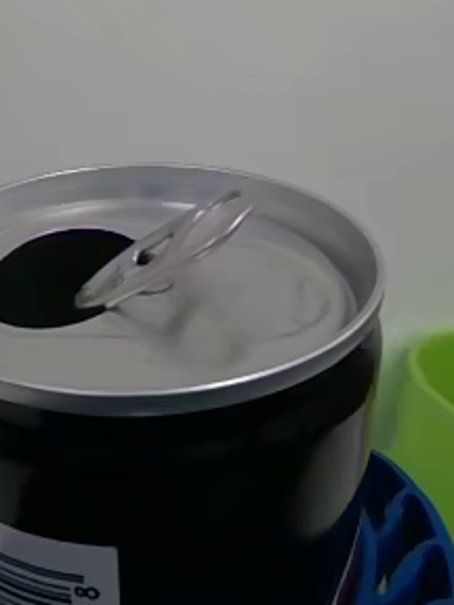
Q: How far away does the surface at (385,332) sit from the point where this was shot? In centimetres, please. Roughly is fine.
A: 52 centimeters
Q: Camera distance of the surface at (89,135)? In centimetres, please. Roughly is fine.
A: 37 centimeters
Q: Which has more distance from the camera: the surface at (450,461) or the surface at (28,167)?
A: The surface at (450,461)
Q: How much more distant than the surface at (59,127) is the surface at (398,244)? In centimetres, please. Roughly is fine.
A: 14 centimeters
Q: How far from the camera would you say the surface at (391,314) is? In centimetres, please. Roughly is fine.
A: 52 centimeters
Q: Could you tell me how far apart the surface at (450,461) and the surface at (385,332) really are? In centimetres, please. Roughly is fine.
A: 9 centimeters
